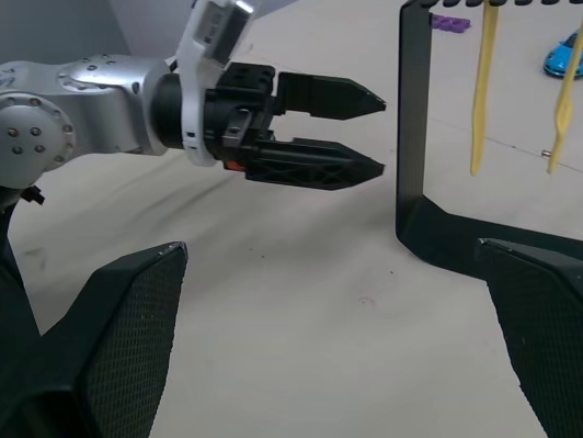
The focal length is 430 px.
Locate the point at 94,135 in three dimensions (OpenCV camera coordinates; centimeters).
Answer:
(-12.3, -5.2, 26.8)

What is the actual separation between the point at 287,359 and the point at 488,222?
173mm

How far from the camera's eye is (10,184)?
0.267m

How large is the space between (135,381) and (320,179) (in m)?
0.188

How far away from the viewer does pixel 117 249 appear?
365mm

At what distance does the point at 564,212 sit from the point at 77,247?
1.284 ft

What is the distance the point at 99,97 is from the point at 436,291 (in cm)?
24.0

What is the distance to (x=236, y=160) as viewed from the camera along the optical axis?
252 mm

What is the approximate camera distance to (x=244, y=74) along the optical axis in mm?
266

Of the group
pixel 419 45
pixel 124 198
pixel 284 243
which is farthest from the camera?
pixel 124 198

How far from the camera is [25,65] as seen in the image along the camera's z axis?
0.258 m

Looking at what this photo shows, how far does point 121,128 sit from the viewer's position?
0.267 m

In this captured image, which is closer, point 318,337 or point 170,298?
point 170,298

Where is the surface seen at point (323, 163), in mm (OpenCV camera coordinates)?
(18, -31, 239)

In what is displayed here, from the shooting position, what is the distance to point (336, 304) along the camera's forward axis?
0.286 m

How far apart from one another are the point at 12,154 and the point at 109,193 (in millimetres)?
180

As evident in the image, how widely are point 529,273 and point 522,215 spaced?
0.263m

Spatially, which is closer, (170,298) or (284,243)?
(170,298)

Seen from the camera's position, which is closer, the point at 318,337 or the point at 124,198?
the point at 318,337

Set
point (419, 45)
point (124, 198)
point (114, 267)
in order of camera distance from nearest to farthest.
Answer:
point (114, 267), point (419, 45), point (124, 198)

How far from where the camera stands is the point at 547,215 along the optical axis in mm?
310

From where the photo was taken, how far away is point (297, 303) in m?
0.292

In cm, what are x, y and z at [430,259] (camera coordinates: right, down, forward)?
(9.5, 2.8, 29.7)
